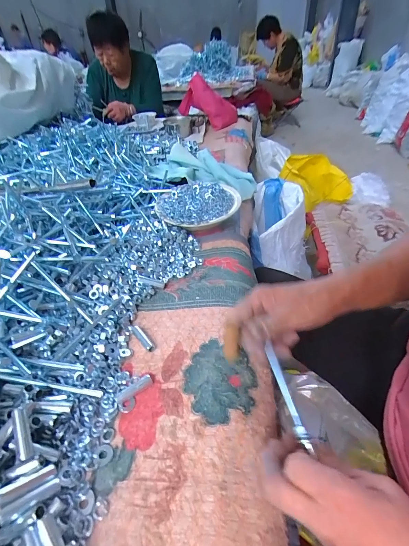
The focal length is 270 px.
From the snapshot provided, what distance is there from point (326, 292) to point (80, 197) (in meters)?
0.43

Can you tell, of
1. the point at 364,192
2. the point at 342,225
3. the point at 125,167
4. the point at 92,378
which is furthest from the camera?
the point at 364,192

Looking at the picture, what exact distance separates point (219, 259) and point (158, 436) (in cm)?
27.6

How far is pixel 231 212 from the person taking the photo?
523mm

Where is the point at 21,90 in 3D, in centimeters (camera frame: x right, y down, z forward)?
(-45.9, -45.9, 68.8)

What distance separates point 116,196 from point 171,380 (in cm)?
41.2

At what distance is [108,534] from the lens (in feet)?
0.72

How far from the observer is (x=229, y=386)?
30.0 centimetres

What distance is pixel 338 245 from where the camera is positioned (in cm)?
78.5

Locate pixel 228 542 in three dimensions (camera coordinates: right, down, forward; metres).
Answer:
(0.018, 0.206, 0.210)

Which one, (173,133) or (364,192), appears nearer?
(173,133)

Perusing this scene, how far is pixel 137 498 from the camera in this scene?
23.5 centimetres

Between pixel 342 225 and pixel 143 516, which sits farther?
pixel 342 225

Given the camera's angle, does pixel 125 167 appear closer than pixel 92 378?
No

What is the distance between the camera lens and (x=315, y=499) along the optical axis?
0.633 ft

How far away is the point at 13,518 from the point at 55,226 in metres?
0.37

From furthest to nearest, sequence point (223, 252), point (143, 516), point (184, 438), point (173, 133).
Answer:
1. point (173, 133)
2. point (223, 252)
3. point (184, 438)
4. point (143, 516)

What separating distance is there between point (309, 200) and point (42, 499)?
3.533 feet

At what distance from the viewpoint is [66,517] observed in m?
0.22

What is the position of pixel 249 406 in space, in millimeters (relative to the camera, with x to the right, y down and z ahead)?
(48, 142, 292)

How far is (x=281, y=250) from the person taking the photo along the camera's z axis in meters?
0.72

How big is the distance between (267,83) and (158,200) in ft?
7.37

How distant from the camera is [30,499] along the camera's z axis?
0.22 meters
